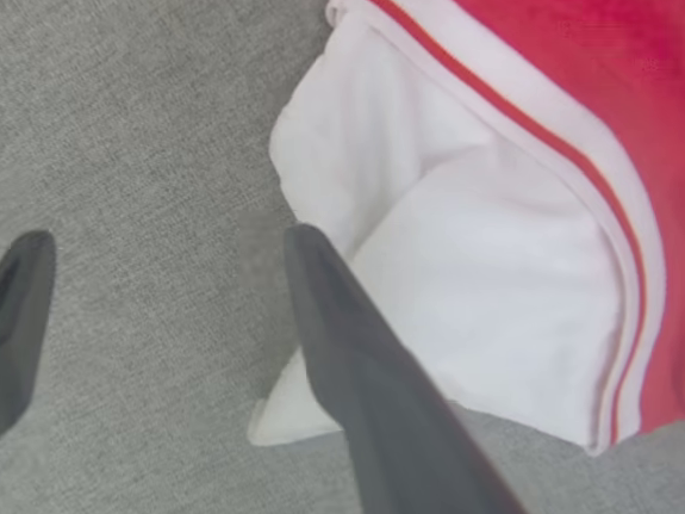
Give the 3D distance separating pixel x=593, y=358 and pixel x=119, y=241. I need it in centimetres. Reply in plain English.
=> The estimated distance from pixel x=119, y=241 to pixel x=593, y=358 is 14.2 cm.
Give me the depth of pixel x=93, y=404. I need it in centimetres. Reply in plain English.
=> The scene depth at pixel x=93, y=404 is 18.8 cm.
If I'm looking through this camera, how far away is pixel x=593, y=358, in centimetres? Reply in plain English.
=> Seen from the camera, pixel x=593, y=358 lies at a depth of 18.6 cm.
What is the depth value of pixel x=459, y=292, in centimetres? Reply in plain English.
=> Pixel x=459, y=292 lies at roughly 17.2 cm from the camera.
